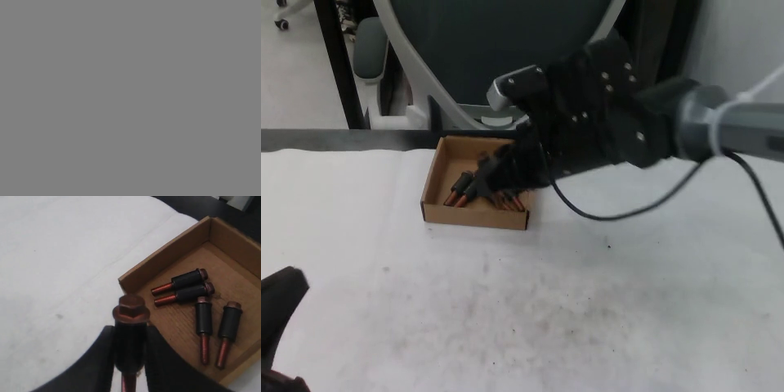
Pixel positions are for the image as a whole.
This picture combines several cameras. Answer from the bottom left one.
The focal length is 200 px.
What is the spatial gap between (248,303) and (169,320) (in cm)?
9.8

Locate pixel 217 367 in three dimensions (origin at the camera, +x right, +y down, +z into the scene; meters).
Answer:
(0.092, 0.087, 0.214)

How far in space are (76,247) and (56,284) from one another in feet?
0.26

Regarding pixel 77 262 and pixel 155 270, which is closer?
pixel 155 270

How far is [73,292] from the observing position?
304 mm

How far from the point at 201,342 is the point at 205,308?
1.60 inches

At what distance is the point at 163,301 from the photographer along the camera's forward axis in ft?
0.85

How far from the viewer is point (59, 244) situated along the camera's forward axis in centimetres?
36.0

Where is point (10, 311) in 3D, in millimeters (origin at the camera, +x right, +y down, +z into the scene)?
(-185, 40, 308)

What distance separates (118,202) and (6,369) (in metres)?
0.33

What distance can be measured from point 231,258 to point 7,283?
1.153 feet

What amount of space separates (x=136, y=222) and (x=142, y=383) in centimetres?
25.6

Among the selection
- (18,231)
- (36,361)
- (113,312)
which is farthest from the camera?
(18,231)

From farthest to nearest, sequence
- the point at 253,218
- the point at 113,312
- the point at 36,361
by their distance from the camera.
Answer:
the point at 253,218
the point at 36,361
the point at 113,312

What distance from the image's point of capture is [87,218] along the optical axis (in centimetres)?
38.4

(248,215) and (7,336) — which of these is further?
(248,215)

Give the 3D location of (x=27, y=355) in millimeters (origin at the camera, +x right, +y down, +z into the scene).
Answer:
(-137, 93, 267)

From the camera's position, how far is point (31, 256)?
35.8 cm

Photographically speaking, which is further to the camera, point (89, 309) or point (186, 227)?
point (186, 227)

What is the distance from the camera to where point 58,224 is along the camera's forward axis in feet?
1.28

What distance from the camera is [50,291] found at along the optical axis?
12.29 inches

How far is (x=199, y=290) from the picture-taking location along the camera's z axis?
24.9 cm

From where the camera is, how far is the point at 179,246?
0.28m
